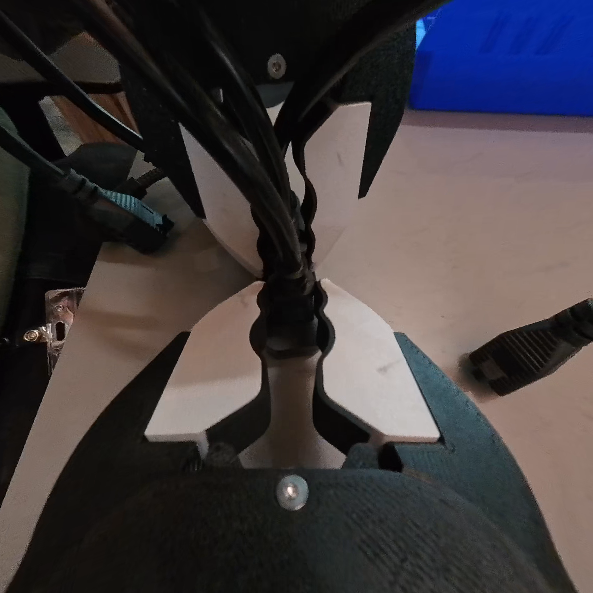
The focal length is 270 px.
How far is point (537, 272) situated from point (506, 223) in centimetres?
4.7

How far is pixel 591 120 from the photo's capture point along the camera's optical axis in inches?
11.33

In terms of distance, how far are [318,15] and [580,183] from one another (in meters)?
0.297

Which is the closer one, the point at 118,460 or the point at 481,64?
the point at 118,460

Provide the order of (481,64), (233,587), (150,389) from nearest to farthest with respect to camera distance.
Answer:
(233,587)
(150,389)
(481,64)

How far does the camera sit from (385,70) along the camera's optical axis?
0.096 metres

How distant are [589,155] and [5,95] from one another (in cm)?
63.3

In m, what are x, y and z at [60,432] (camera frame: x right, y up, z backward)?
(-0.137, -0.079, -0.154)

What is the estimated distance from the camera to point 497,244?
0.721 feet

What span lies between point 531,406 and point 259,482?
0.636 feet

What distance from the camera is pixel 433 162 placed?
256mm

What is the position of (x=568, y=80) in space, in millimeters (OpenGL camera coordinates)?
(247, 196, -258)

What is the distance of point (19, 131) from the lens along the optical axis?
1.189 ft

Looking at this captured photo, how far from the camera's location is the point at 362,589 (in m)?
0.039

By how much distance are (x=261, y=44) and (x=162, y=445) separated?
0.371 feet

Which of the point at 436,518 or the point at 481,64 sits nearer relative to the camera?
the point at 436,518

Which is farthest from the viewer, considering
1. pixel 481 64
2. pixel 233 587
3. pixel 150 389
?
pixel 481 64

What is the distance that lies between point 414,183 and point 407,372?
0.716 feet

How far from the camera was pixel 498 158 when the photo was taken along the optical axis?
0.858 feet

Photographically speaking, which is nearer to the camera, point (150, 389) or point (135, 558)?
point (135, 558)

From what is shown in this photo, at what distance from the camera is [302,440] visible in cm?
15.7

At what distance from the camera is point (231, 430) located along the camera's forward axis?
6.7 cm

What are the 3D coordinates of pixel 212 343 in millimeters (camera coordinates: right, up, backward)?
(-27, -15, -88)
